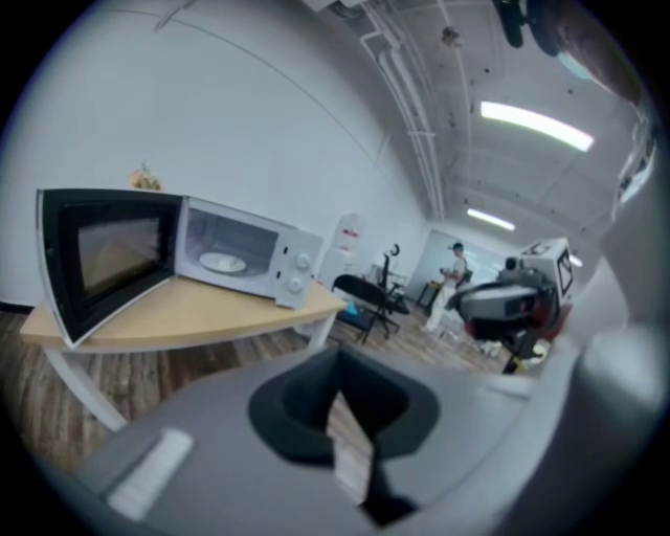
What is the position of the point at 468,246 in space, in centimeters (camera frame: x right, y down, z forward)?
(361.4, -57.8, 359.1)

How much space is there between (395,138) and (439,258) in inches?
130.82

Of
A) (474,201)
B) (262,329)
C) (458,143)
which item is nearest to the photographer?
(262,329)

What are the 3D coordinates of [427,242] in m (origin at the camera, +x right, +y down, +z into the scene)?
(2.679, -0.745, 4.264)

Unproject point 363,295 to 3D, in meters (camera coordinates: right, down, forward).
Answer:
(0.213, 0.223, 1.225)

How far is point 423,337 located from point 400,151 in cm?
309.8

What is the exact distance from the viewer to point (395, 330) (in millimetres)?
2156

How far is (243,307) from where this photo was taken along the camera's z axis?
0.398 m

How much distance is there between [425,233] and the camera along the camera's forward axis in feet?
14.192

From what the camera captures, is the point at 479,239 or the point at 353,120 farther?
the point at 479,239

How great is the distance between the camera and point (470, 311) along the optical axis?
145 mm

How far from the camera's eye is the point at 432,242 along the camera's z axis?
417.3 centimetres

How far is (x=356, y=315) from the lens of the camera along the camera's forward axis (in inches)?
54.11

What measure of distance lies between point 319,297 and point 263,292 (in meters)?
0.252

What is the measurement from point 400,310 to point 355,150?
76.20 inches

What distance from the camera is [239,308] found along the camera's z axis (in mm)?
385

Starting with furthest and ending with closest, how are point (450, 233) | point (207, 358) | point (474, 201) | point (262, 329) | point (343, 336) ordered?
point (450, 233) → point (474, 201) → point (343, 336) → point (207, 358) → point (262, 329)

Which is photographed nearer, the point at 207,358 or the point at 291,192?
the point at 207,358

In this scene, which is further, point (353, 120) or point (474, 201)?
point (474, 201)

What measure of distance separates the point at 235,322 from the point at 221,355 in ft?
2.987

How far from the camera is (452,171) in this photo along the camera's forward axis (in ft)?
8.777

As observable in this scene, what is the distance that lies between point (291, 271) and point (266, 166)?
1.109 meters

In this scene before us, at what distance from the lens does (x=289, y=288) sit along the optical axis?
17.39 inches
